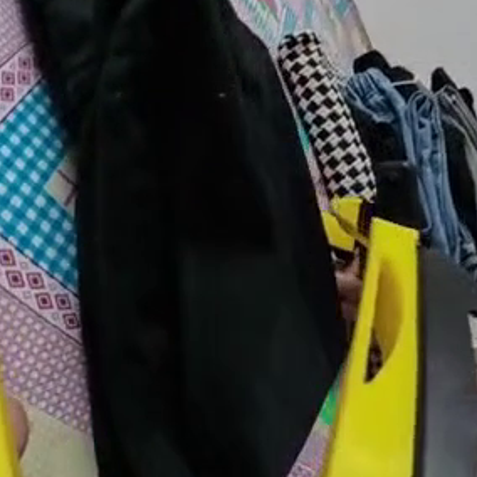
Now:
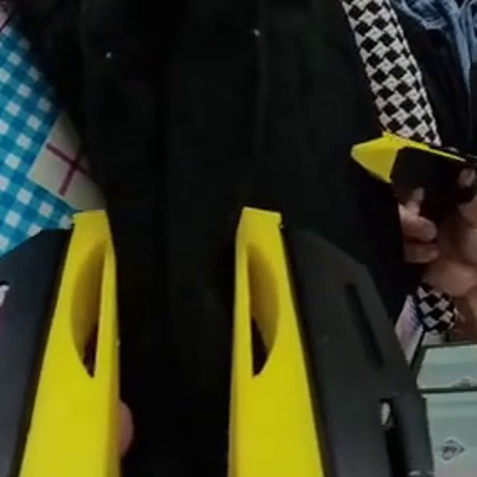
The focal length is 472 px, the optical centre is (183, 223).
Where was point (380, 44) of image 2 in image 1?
[333, 134]
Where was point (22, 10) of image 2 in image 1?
[51, 73]
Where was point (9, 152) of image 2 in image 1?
[32, 169]
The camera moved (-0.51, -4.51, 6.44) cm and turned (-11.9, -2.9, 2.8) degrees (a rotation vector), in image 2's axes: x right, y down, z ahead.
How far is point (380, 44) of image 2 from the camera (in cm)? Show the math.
Same point in image 1: (333, 134)
Lens distortion: too large to triangulate
Depth by eye: about 49.8 cm
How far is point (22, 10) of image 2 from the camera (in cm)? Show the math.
Same point in image 1: (51, 73)
Lens distortion: too large to triangulate
Depth by eye: about 17.2 cm
